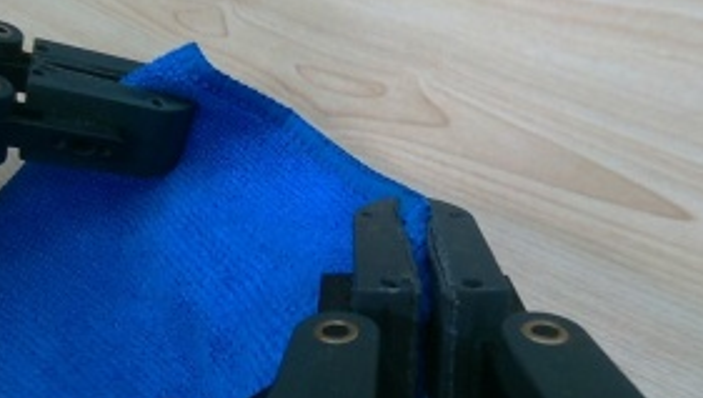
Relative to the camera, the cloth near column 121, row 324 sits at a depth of 13.7 centimeters.
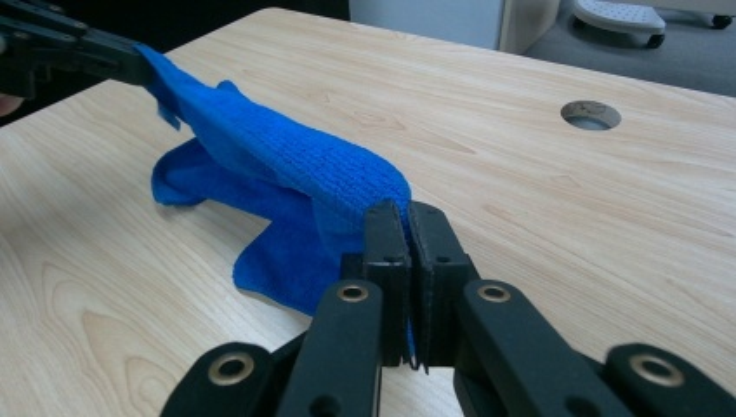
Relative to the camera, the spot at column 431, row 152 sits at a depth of 33.1 centimeters.
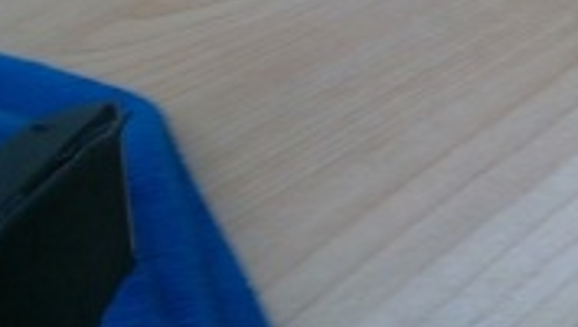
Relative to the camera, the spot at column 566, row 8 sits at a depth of 21.1 centimeters.
